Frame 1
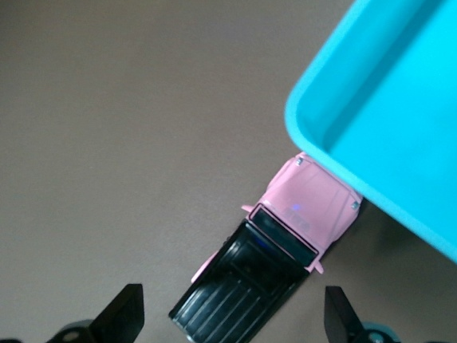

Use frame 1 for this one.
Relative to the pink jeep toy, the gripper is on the left.
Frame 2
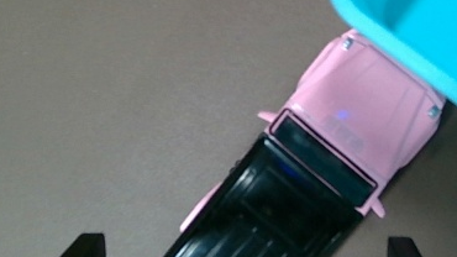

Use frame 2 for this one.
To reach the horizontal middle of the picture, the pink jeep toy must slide left.
